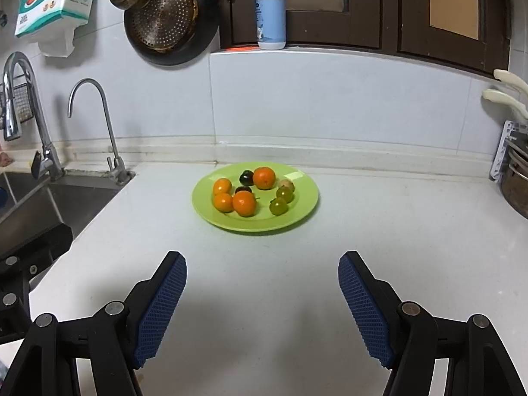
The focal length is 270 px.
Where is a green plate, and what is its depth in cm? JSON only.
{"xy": [264, 221], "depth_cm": 40.2}
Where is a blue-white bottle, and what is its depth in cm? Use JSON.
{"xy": [271, 28], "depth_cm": 46.3}
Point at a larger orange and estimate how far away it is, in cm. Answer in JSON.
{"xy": [242, 202], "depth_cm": 40.7}
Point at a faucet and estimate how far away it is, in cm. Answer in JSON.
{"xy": [120, 174], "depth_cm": 55.8}
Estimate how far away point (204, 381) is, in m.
0.198
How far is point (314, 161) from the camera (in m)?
0.572
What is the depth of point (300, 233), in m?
0.393
